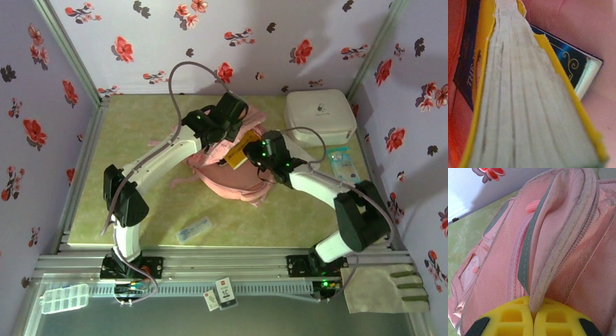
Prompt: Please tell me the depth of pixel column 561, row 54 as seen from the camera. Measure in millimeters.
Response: about 171 mm

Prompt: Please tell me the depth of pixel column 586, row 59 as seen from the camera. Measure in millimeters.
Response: about 158 mm

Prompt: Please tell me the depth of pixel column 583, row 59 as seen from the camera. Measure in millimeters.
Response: about 160 mm

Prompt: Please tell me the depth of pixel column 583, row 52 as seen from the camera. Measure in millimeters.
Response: about 161 mm

